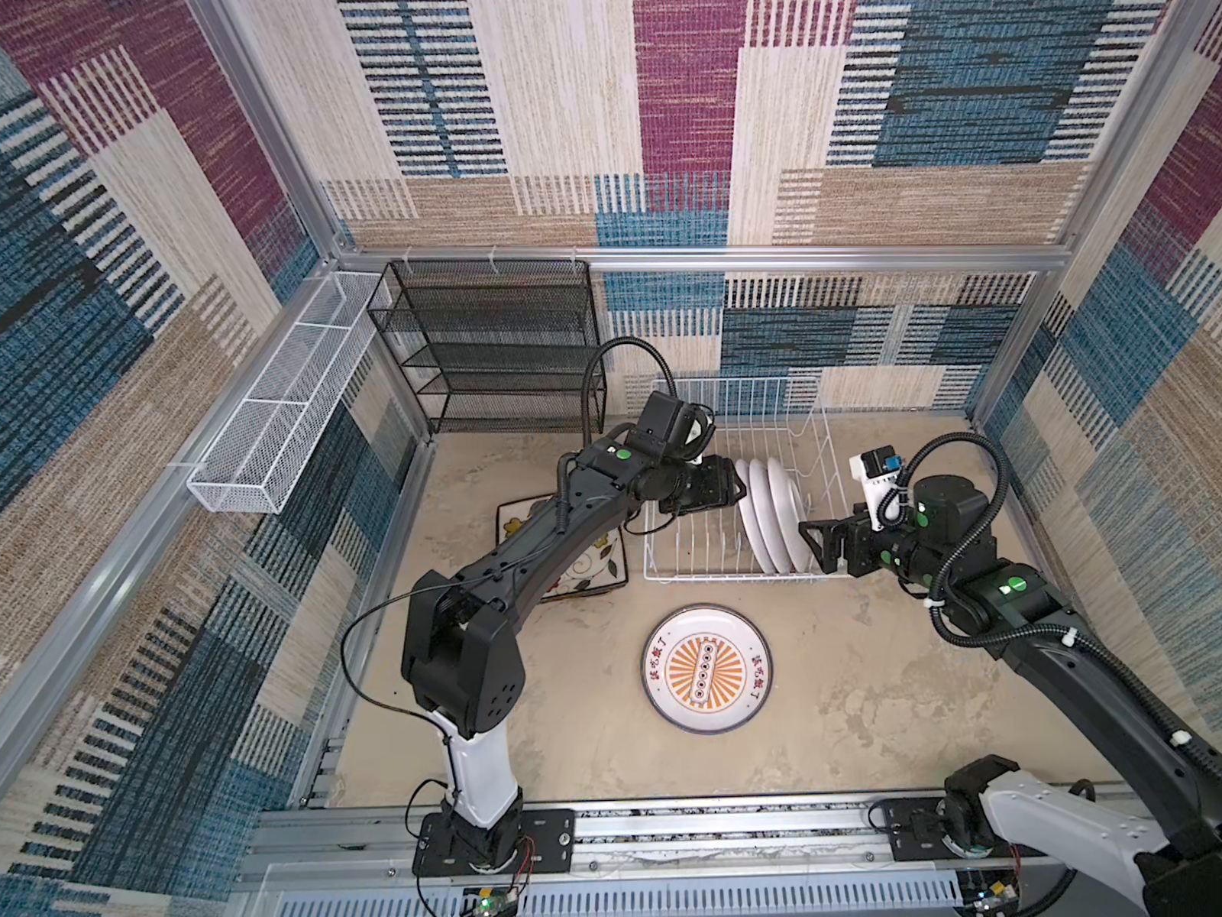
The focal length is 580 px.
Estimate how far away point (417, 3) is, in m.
0.700
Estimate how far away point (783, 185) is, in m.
0.884
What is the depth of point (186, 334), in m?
0.672
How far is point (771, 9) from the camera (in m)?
0.710
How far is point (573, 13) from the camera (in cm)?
70.7
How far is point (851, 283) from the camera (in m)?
1.031
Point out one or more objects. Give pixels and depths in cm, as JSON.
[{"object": "aluminium base rail", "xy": [800, 859], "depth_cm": 74.2}, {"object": "black wire shelf", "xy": [485, 346], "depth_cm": 111.3}]
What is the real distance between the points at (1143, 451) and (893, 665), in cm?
47.0
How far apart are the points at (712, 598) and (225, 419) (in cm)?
72.0
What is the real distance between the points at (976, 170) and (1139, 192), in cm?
21.9
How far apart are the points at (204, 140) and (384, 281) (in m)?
0.259
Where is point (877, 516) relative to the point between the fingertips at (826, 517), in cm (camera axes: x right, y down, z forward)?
3.0, -1.0, -11.2
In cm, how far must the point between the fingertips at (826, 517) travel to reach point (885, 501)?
12.5
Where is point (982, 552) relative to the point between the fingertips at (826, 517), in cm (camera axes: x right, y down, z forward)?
10.2, 2.0, -20.1
